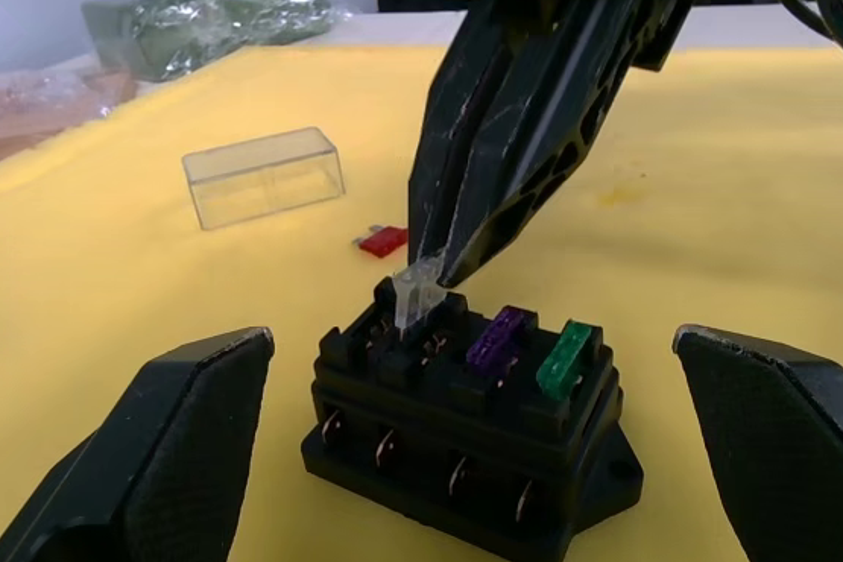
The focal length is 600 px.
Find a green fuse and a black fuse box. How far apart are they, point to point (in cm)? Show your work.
Green fuse: pixel (559, 371), depth: about 12.0 cm
Black fuse box: pixel (508, 468), depth: about 12.1 cm
Gap across the image: about 2.2 cm
Depth gap = 12.1 - 12.0 = 0.1 cm
Straight-line distance = sqrt(gap across the image^2 + depth gap^2) = sqrt(2.2^2 + 0.1^2) = 2.2 cm
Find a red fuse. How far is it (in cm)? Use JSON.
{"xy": [386, 240], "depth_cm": 23.5}
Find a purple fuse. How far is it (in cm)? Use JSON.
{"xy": [491, 354], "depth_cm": 12.5}
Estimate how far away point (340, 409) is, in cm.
13.8
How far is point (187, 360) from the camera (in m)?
0.08
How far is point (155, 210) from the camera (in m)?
0.29
